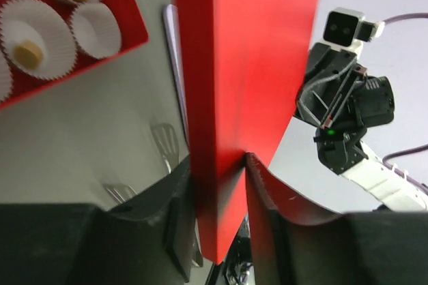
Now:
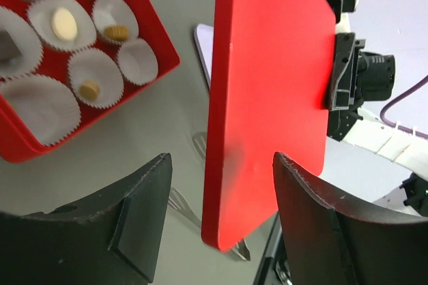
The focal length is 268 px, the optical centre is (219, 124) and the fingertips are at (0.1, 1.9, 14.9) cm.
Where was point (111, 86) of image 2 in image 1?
[59, 55]
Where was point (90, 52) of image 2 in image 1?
[34, 6]
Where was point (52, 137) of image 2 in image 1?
out of view
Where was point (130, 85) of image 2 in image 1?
[85, 57]
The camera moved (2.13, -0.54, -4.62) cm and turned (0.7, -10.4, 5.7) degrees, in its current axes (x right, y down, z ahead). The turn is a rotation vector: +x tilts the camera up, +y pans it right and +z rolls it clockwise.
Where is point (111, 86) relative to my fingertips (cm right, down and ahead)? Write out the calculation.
Match in image 1: (59, 55)
Lens distortion: small
With the camera's turn undone = (59, 55) rotated by (-0.7, 10.4, -5.7) degrees = (114, 77)
Shift in y = 77 − 86 = -9 px, too small to triangulate
Depth ≈ 34.3 cm
Right of the camera ≈ -14.0 cm
Down from the camera ≈ -4.9 cm
Offset = (right, down, depth) − fingertips = (-14.0, -4.9, 34.3) − (0.1, 1.9, 14.9) = (-14.1, -6.8, 19.4) cm
Between the fingers? no
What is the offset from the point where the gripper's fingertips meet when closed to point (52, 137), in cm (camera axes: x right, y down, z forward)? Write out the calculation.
Match in image 1: out of view, so can't triangulate
Depth ≈ 26.5 cm
Right of the camera ≈ -16.8 cm
Down from the camera ≈ 1.3 cm
Offset = (right, down, depth) − fingertips = (-16.8, 1.3, 26.5) − (0.1, 1.9, 14.9) = (-16.9, -0.6, 11.6) cm
Between the fingers? no
